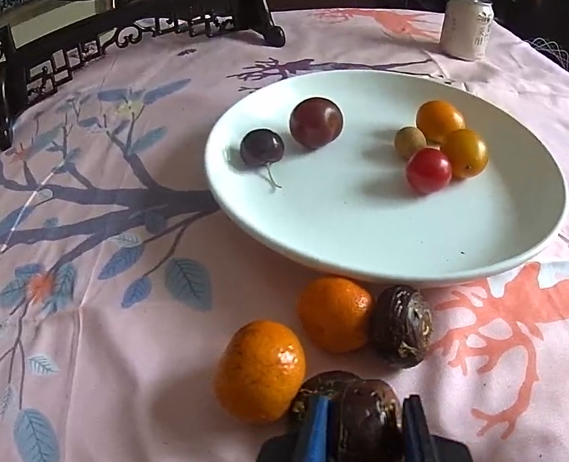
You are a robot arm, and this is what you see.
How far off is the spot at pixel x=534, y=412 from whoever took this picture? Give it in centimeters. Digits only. 16.5
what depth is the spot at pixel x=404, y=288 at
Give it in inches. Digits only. 7.4
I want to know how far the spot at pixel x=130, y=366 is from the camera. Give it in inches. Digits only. 8.0
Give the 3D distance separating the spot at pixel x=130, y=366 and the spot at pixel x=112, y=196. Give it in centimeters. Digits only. 15.4
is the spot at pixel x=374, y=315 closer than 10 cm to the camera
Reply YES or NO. NO
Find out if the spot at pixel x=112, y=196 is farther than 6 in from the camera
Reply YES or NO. YES
